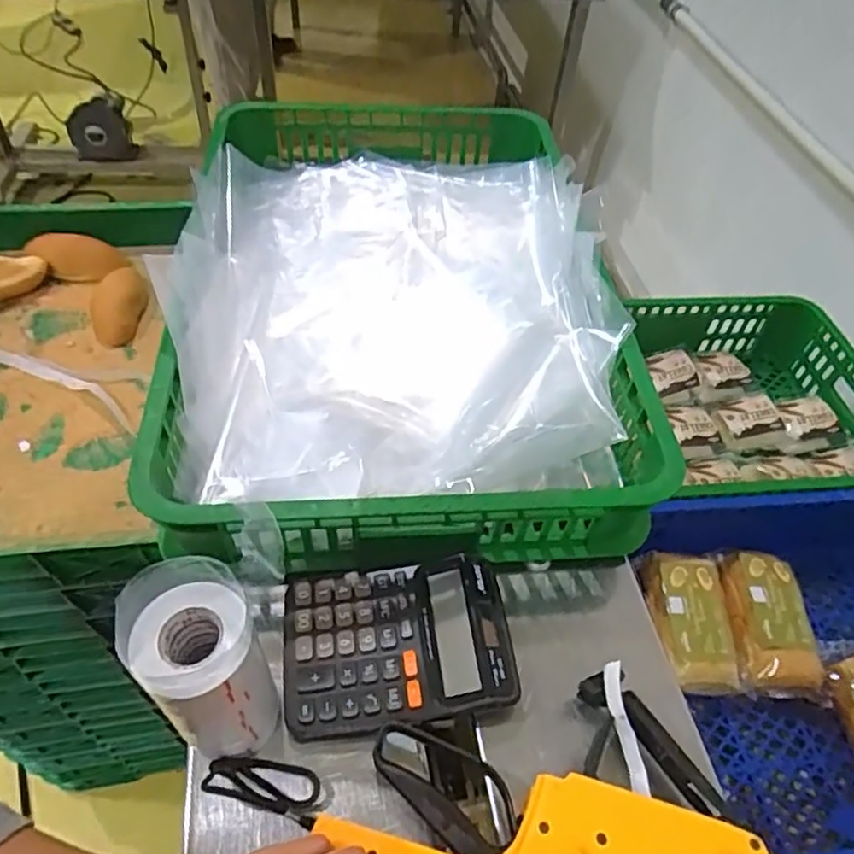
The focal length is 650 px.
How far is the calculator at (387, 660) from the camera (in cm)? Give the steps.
Edge pixels: (283, 663), (510, 633)
Physical span ≈ 16.9 cm
Span in pixels = √((510 − 283)² + (663 − 633)²) = 229 px
Distance = focal length × physical span / span in pixels = 650 × 16.9 / 229 = 48.0 cm
